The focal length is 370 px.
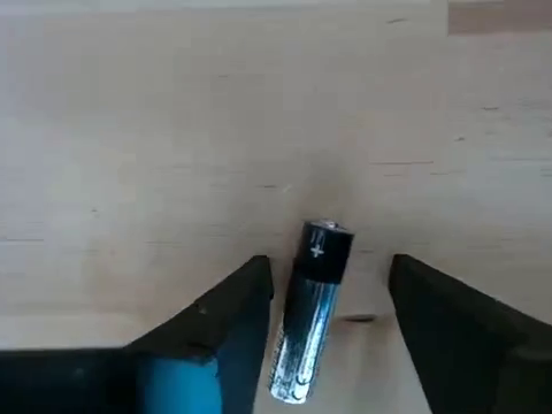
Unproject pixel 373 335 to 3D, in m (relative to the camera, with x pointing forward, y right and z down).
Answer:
(0.109, 0.029, 0.038)

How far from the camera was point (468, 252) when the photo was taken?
0.347 feet

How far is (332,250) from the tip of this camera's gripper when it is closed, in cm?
1.1

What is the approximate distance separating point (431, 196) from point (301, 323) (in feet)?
0.17

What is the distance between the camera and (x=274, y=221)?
109 millimetres

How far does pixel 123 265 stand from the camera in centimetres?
11.2

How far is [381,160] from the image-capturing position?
10.6 centimetres

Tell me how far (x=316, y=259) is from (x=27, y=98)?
95 mm

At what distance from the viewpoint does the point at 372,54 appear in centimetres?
10.4

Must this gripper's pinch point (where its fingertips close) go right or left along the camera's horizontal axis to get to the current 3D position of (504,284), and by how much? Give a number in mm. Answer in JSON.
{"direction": "right", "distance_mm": 50}

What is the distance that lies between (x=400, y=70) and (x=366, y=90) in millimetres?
11

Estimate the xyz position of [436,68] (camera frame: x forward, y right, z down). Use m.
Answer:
(0.103, 0.046, -0.040)

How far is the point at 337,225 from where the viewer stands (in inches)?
4.14

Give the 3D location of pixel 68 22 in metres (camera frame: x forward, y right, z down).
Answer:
(0.109, -0.059, -0.053)

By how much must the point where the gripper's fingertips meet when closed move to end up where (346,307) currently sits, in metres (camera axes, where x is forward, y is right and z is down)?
(0.001, 0.004, 0.011)

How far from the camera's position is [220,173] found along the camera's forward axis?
0.357ft

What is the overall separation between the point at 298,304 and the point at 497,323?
5.2 cm

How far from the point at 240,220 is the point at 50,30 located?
3.02 inches

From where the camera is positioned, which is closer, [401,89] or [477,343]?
[477,343]

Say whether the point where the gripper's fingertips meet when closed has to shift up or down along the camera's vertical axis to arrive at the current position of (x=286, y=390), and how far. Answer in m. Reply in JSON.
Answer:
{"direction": "down", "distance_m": 0.033}

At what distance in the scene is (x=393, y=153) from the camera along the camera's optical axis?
10.5 cm

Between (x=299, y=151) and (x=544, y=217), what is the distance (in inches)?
2.94

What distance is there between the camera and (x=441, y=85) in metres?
0.10

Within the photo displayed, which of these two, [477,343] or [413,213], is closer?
[477,343]
